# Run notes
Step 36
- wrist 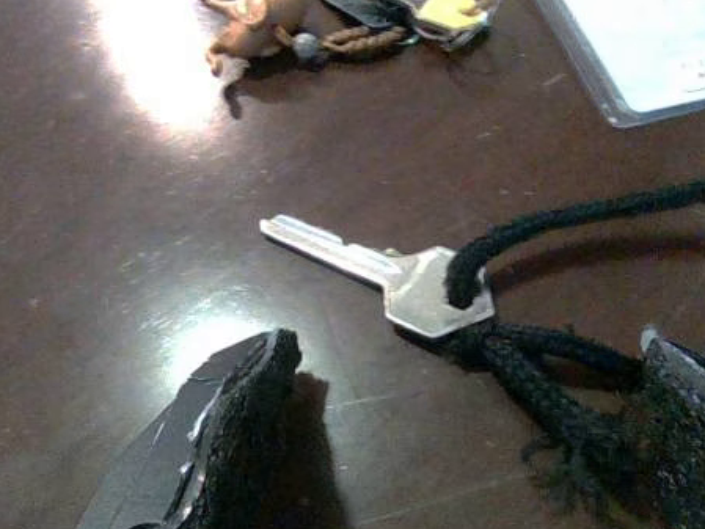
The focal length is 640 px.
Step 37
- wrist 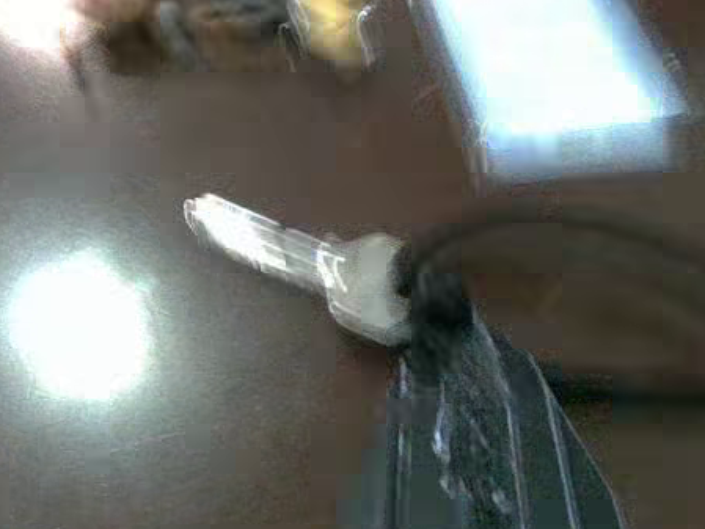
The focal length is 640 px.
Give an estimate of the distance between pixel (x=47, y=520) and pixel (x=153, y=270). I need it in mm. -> 46 mm
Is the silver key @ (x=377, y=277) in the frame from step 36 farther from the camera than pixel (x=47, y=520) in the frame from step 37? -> Yes
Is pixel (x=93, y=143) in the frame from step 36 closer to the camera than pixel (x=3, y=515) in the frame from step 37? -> No
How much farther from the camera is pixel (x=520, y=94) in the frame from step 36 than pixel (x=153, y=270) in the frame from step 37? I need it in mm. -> 29 mm
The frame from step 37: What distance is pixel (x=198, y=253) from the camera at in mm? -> 126 mm
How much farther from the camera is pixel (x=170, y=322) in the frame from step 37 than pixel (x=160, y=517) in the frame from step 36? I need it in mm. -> 48 mm
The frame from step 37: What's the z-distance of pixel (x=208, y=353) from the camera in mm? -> 117 mm
